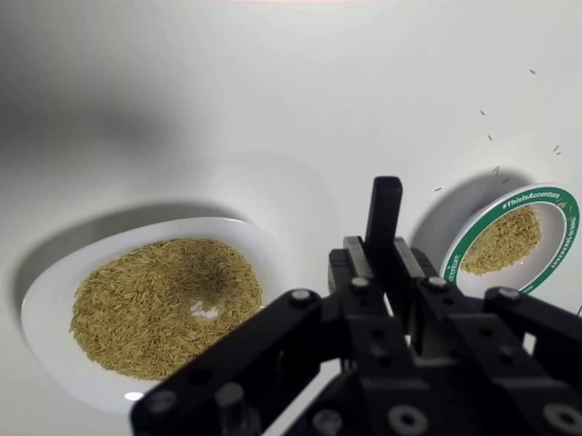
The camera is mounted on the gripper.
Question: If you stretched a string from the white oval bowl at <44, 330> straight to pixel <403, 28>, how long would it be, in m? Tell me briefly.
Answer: About 0.360 metres, straight-line.

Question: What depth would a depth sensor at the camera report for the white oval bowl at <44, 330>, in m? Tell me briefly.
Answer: Depth: 0.323 metres.

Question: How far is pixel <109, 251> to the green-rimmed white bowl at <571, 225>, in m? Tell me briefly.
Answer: 0.444 metres or so.

